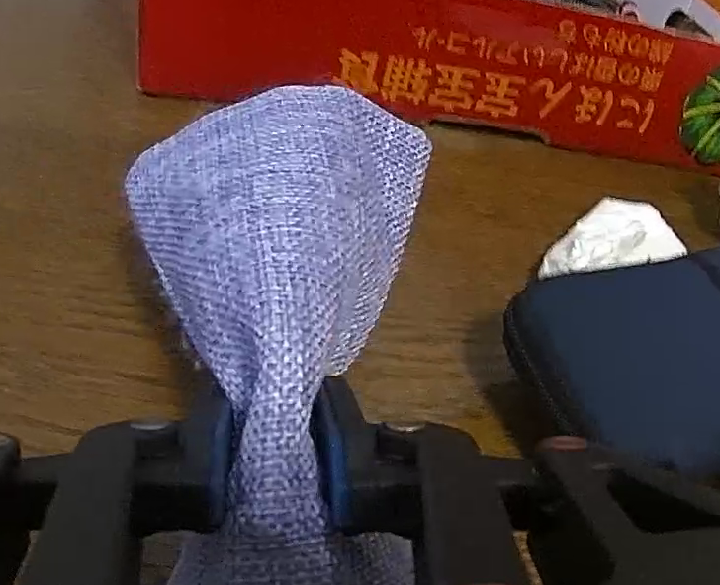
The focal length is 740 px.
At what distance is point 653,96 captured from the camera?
31.7 centimetres

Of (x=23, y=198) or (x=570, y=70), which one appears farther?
(x=570, y=70)

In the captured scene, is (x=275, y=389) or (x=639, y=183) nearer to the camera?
(x=275, y=389)

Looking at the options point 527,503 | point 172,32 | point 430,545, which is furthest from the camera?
point 172,32

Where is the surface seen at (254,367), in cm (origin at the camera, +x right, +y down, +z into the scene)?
(-1.8, 1.3, 12.8)

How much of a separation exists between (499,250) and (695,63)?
14.4 centimetres

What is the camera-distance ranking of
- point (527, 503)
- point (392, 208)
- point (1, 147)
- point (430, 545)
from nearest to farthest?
point (430, 545) → point (527, 503) → point (392, 208) → point (1, 147)

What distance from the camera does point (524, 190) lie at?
0.301 m

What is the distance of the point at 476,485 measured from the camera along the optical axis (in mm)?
89

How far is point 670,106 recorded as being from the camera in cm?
32.2

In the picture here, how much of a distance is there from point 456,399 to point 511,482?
0.109 metres

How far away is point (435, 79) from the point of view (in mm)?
308

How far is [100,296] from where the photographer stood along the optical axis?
210mm

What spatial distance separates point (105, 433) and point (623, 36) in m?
0.282

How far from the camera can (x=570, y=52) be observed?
0.989 ft

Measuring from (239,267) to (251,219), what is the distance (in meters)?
0.012

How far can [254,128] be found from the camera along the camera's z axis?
171 millimetres

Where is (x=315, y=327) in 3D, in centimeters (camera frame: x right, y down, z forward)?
(-0.8, 0.6, 13.4)

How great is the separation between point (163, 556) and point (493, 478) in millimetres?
87

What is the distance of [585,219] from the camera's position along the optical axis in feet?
0.866

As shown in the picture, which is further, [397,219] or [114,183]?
[114,183]

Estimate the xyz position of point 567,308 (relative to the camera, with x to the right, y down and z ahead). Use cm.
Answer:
(5.5, 0.5, 19.0)

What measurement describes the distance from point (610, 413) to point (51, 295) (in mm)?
157
